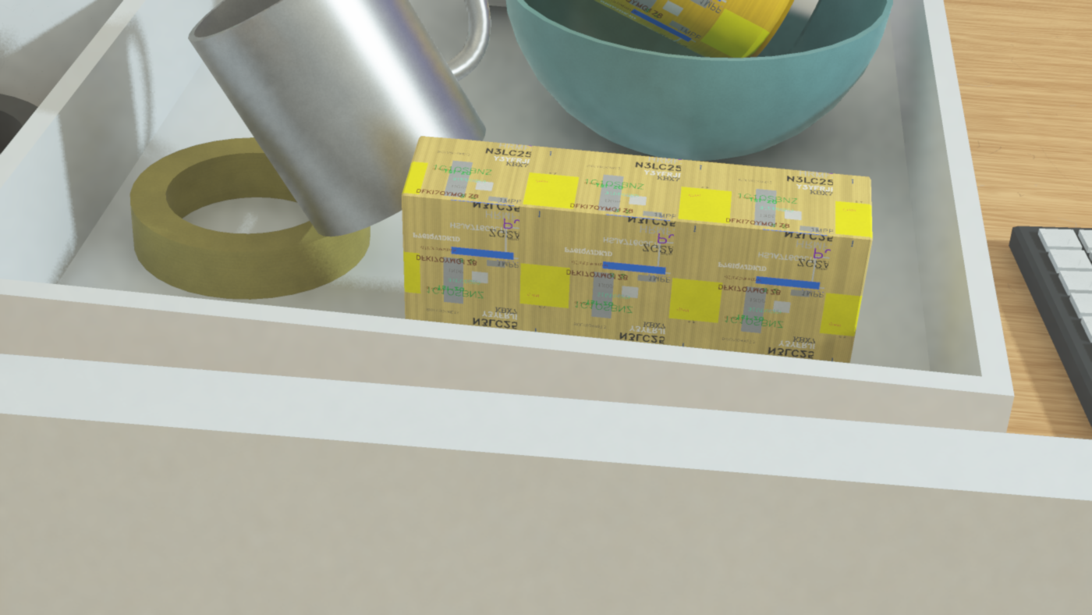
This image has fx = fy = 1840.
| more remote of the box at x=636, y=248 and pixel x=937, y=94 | pixel x=937, y=94 |
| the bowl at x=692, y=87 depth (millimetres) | 850 |
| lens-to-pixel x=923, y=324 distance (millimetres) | 808 |
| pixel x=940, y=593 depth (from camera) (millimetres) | 363 |
